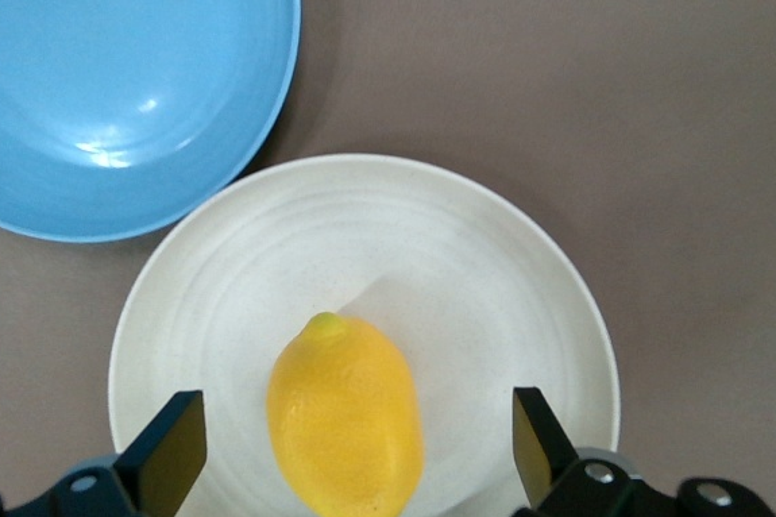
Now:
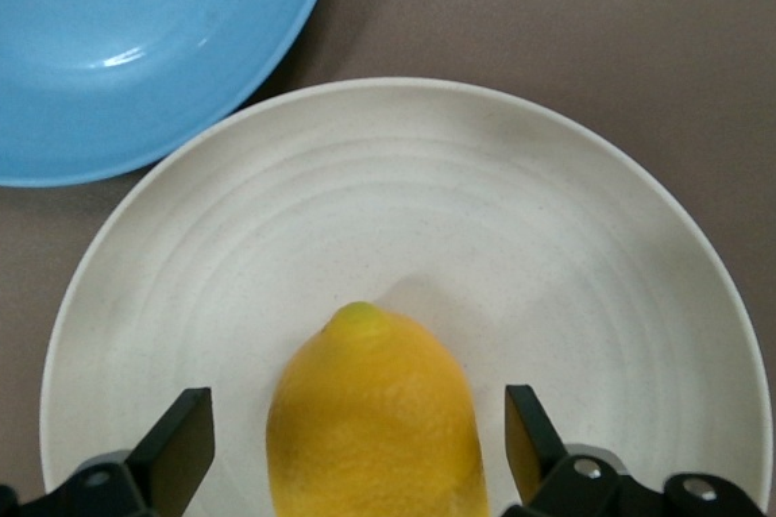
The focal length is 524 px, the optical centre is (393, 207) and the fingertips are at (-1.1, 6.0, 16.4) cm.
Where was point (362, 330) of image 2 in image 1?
[326, 332]
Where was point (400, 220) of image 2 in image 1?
[357, 248]
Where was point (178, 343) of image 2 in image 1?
[201, 345]
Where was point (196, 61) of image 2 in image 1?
[200, 140]
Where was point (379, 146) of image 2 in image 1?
[338, 196]
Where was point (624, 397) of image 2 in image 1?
[528, 368]
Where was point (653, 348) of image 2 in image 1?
[544, 333]
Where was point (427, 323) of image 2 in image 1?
[378, 322]
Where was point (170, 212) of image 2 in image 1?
[190, 252]
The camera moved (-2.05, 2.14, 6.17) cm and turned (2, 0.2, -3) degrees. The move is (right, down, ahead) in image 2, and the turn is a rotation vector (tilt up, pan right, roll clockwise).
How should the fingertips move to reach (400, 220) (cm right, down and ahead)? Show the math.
Same point in image 1: (357, 248)
Lens distortion: small
With the camera's turn undone = (357, 248) rotated by (-2, -0.2, 3) degrees = (352, 264)
Disparity in x = 352 - 400 = -48 px
Pixels from centre = 352 - 393 = -41 px
Depth = (focal length * move right - pixels from centre * move ahead) / disparity = (524 * (-2.05) - (-41) * 6.17) / (-48) = (-1074.2 - (-252.97)) / (-48) = -821.23 / (-48) = 17.1 cm
Right of the camera = (x - centre x) * depth / focal length = (400 - 393) * 17.1 / 524 = 0.2 cm
Down from the camera = (y - centre y) * depth / focal length = (220 - 207) * 17.1 / 524 = 0.4 cm
From the fingertips = (right, down, depth) - fingertips = (0.2, 0.4, 17.1) - (-1.1, 6.0, 16.4) = (1.3, -5.6, 0.7) cm
Between the fingers? no
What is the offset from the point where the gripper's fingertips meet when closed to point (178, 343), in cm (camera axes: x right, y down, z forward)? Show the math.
Same point in image 1: (201, 345)
Lens distortion: small, but the shift is too small to rely on once the turn is undone
Depth by eye ≈ 17.1 cm
Right of the camera = (x - centre x) * depth / focal length = (178 - 393) * 17.1 / 524 = -7.0 cm
Down from the camera = (y - centre y) * depth / focal length = (343 - 207) * 17.1 / 524 = 4.4 cm
From the fingertips = (right, down, depth) - fingertips = (-7.0, 4.4, 17.1) - (-1.1, 6.0, 16.4) = (-5.9, -1.6, 0.7) cm
Between the fingers? no
